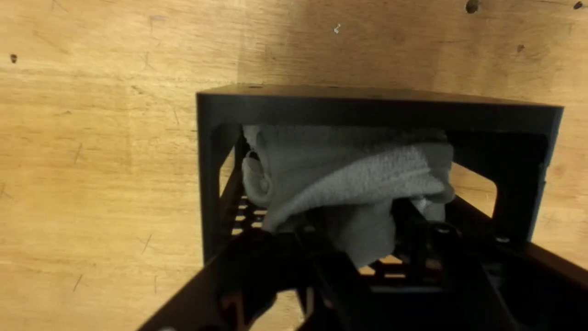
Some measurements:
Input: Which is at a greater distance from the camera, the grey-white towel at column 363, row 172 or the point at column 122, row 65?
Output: the point at column 122, row 65
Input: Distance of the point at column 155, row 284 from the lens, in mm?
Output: 283mm
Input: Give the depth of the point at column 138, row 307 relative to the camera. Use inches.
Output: 11.3in
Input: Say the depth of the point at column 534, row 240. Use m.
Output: 0.290m
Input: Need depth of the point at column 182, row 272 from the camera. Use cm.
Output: 28.1cm
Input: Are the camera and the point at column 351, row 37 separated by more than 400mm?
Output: no
